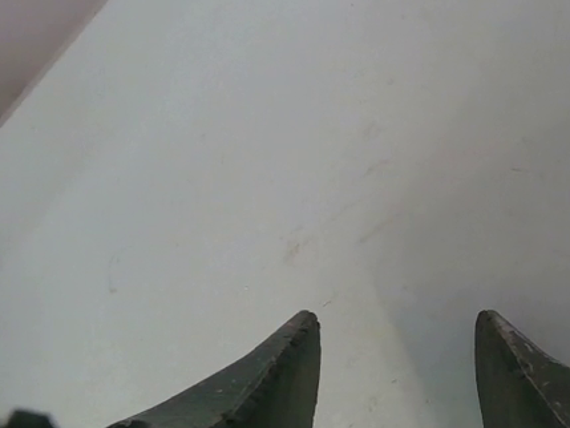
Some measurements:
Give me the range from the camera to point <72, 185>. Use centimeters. Approx. 28.3 cm.
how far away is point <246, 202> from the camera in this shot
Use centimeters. Approx. 20.9 cm.
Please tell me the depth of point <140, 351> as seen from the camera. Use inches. Approx. 9.0 in.
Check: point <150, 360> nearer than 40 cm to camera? Yes.
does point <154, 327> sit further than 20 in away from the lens No.
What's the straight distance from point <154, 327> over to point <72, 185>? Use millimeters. Approx. 92 mm.
